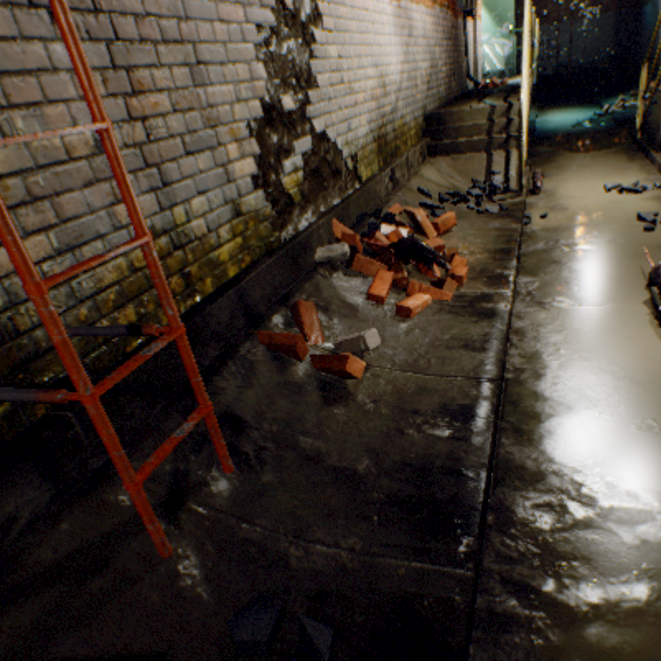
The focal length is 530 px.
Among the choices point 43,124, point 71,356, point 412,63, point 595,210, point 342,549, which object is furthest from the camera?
point 412,63

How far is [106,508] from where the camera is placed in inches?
71.6

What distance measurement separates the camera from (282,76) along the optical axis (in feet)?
12.3

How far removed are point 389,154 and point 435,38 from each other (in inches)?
147

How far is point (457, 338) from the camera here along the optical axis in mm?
3175

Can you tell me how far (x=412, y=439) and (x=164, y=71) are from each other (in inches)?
79.0

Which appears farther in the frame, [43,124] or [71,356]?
[43,124]

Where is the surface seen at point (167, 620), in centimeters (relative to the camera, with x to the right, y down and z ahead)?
(-49, 88, 155)

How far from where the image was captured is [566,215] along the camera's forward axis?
226 inches

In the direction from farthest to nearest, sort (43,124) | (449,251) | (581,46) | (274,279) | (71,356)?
(581,46), (449,251), (274,279), (43,124), (71,356)

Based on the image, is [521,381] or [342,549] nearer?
[342,549]

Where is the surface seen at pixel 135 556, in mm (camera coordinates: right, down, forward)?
(-624, 739, 1708)

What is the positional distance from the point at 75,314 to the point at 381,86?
4.80 m

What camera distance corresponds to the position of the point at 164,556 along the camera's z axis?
1.73 m

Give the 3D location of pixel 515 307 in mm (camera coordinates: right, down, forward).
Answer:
(1361, -156, 3782)

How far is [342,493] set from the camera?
6.70ft

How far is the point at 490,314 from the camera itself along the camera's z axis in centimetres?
344

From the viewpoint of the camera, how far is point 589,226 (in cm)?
522

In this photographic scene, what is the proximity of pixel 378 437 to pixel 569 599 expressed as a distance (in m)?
1.04

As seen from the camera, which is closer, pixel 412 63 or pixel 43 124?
pixel 43 124

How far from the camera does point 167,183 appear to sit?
8.59 ft

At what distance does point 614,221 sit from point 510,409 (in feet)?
11.7

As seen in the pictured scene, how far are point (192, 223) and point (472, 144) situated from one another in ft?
18.5
